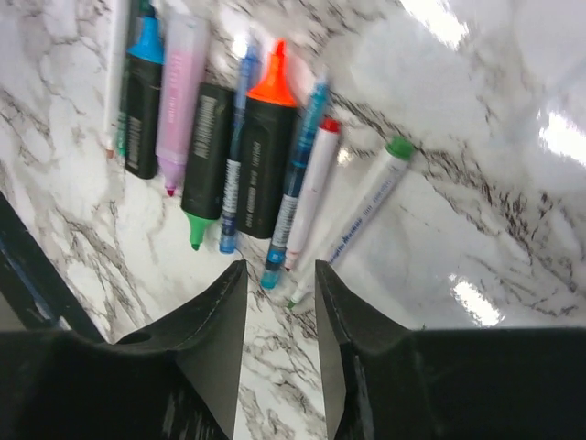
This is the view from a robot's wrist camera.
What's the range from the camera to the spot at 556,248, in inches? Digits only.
5.6

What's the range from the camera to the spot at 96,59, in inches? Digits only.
9.4

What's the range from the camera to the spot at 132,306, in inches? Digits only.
11.6

